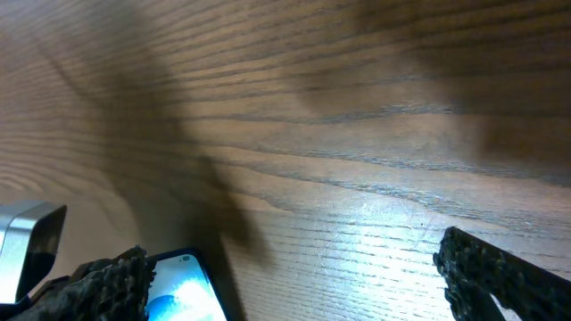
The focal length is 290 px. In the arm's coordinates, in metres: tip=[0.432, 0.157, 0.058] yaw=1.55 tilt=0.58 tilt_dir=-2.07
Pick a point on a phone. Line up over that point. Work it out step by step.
Phone: pixel (183, 298)
Where the gripper would land: (346, 208)
Error right in the picture ≈ -0.100 m
Error up in the picture ≈ -0.073 m
Picture right, in the arm's axes = (cos(yaw), sin(yaw)) = (cos(1.55), sin(1.55)) = (0.021, 1.000)
Picture up, in the arm's axes = (-sin(yaw), cos(yaw)) = (-1.000, 0.021)
Move = error right · picture right + error up · picture up = -0.100 · (0.021, 1.000) + (-0.073) · (-1.000, 0.021) = (0.071, -0.102) m
Target = tip + move = (0.432, 0.157) + (0.071, -0.102) = (0.503, 0.055) m
Distance to move = √(0.071² + (-0.102)²) = 0.124 m
Lined up before moving (within 0.02 m)? 0.124 ≥ 0.02, so no
